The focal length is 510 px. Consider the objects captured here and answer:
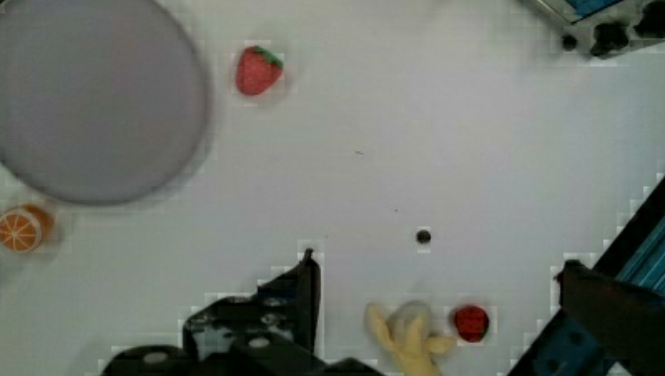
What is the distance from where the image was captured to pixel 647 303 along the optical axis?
125 mm

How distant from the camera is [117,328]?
1.668 ft

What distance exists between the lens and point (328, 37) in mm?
489

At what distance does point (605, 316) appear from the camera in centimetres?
14.3

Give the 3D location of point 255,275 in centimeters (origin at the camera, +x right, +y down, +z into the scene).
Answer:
(-7.5, 8.5, 50.1)

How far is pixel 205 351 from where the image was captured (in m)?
0.106

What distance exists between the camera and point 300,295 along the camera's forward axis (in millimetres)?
126

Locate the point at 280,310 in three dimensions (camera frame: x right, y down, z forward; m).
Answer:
(-0.012, 0.028, 0.120)

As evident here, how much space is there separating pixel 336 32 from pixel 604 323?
39.9 cm

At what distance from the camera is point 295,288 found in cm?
13.0

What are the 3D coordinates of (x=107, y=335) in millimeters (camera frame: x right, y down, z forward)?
(-220, 144, 509)

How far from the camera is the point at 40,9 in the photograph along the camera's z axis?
0.440 m

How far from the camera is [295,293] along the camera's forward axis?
12.8 centimetres
